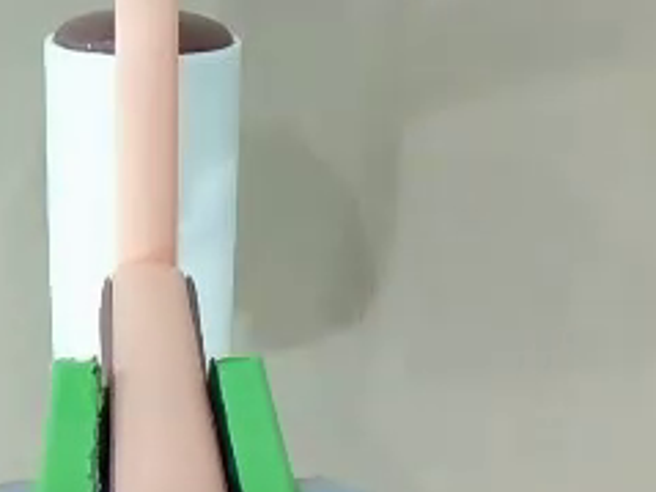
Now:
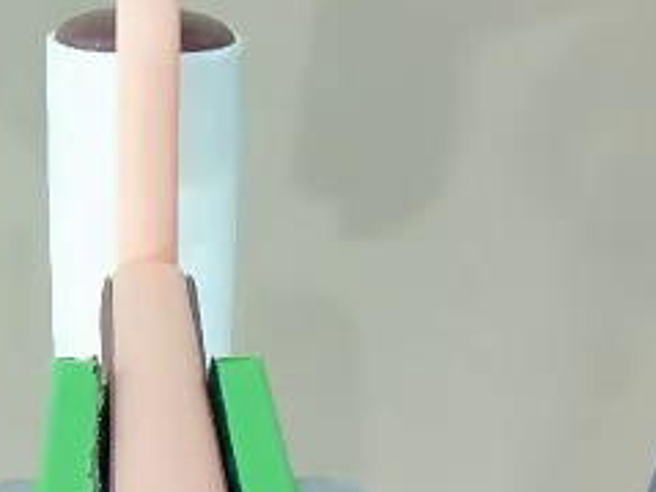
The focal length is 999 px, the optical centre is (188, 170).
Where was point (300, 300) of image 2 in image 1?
[328, 338]
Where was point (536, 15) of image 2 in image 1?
out of view
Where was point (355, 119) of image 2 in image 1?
[379, 108]
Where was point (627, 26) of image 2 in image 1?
out of view
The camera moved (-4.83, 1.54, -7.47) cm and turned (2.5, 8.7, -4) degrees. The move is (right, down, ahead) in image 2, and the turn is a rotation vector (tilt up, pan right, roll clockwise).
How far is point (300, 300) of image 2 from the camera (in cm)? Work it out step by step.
Match in image 1: (328, 338)
Lens distortion: small
Corrected for the turn = (328, 338) rotated by (-2.5, -8.7, 4) degrees = (162, 386)
Shift in x = 162 - 300 = -138 px
Pixels from centre = 162 - 188 = -26 px
Depth = (focal length * move right - pixels from centre * move ahead) / shift = (999 * (-4.83) - (-26) * (-7.47)) / (-138) = (-4825.17 - 194.22) / (-138) = -5019.39 / (-138) = 36.4 cm
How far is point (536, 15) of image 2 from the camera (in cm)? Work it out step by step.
Match in image 1: out of view, so can't triangulate
Estimated depth: about 33.6 cm
